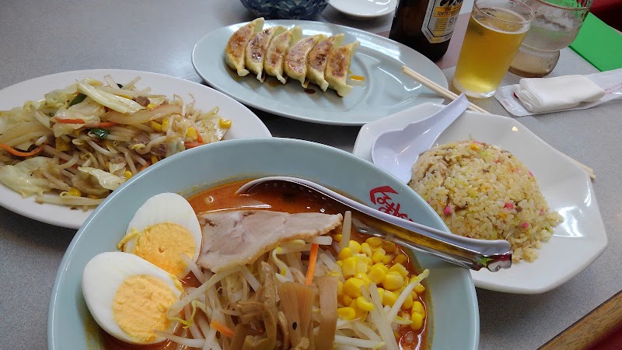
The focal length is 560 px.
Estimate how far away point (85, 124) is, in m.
0.356
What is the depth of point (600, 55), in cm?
58.0
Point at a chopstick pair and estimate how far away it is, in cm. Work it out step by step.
Location: (473, 107)
Endpoints: (402, 68), (595, 174)
Span in the image = sqrt((595 - 402)**2 + (174 - 68)**2) = 220 px
Physical span ~ 18.4 cm
Distance from the camera = focal length * physical span / span in the image = 560 * 18.4 / 220 = 46.8 cm
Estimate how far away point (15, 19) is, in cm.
49.5
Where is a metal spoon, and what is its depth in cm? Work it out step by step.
Location: (398, 228)
Endpoints: (251, 181), (510, 265)
Span in the image = sqrt((510 - 251)**2 + (265 - 181)**2) = 272 px
Physical span ~ 13.3 cm
Distance from the camera = focal length * physical span / span in the image = 560 * 13.3 / 272 = 27.4 cm
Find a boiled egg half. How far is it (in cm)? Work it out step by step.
Location: (130, 296)
Endpoints: (86, 264), (172, 330)
Span in the image = sqrt((172 - 86)**2 + (330 - 264)**2) = 108 px
Physical span ~ 5.0 cm
Distance from the camera = focal length * physical span / span in the image = 560 * 5.0 / 108 = 25.9 cm
